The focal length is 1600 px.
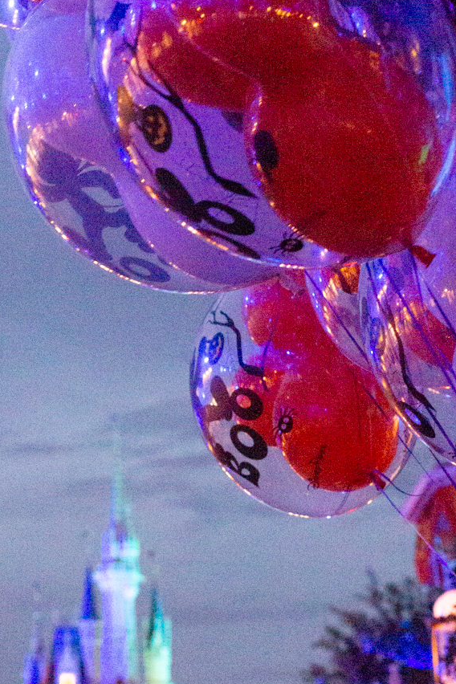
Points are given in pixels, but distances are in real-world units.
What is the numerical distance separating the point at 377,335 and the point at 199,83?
0.93m

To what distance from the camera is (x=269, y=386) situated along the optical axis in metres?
4.59

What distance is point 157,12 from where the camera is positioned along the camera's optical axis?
128 inches

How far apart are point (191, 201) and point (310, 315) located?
4.02 feet

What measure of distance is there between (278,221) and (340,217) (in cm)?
20

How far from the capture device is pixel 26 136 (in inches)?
165

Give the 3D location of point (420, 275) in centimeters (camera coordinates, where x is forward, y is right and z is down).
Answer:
(377, 45, -15)

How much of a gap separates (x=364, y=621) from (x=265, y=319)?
30.9 meters

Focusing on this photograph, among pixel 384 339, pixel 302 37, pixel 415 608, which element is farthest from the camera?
pixel 415 608

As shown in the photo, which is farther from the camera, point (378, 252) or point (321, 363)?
point (321, 363)

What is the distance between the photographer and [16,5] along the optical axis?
15.5ft

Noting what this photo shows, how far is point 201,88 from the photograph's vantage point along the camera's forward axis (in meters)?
3.28

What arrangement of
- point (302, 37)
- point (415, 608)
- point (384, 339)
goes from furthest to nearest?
point (415, 608) → point (384, 339) → point (302, 37)

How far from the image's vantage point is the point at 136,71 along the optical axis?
3.34m

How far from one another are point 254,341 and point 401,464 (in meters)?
0.56

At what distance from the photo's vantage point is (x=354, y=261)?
137 inches

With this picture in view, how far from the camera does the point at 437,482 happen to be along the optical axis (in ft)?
17.6

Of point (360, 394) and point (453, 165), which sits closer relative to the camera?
point (453, 165)

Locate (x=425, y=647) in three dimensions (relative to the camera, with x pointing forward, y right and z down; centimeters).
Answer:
(3214, 397, 615)

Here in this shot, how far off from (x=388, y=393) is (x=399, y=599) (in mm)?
31070

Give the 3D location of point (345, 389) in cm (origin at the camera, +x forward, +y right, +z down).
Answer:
(455, 33, 14)

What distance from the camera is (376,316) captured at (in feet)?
12.8

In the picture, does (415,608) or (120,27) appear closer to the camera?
(120,27)
